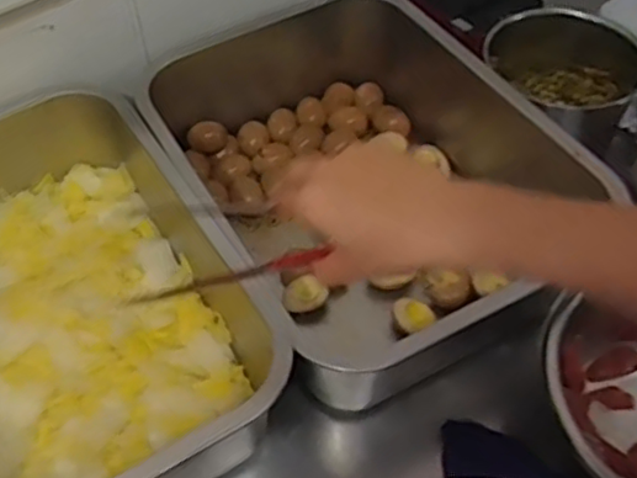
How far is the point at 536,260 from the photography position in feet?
1.281

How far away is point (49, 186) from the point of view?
2.642ft

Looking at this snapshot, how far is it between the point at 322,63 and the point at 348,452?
1.540ft

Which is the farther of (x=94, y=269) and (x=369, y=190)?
(x=94, y=269)

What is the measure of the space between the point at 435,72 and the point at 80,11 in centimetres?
39.7

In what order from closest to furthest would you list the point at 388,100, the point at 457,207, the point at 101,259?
the point at 457,207, the point at 101,259, the point at 388,100

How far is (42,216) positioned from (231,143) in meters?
0.244

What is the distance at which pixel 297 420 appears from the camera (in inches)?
28.62

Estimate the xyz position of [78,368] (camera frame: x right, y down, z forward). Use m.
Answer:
(-0.231, 0.124, 0.692)

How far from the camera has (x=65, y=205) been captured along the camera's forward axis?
2.640 ft

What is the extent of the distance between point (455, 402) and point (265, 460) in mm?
191

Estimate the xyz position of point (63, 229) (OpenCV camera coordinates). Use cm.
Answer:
(-28.2, -1.0, 78.7)

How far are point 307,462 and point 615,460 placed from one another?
0.278 meters

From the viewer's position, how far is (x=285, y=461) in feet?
2.427

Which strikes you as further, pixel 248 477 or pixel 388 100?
pixel 388 100

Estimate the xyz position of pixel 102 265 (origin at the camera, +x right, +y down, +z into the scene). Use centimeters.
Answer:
(-22.6, 2.8, 75.1)

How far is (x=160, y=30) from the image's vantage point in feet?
2.707

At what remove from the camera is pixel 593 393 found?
730 millimetres

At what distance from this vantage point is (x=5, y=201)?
801mm

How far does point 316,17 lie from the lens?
2.956 ft

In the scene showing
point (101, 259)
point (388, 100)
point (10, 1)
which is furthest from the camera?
point (388, 100)

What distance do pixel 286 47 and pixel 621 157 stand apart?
1.384ft
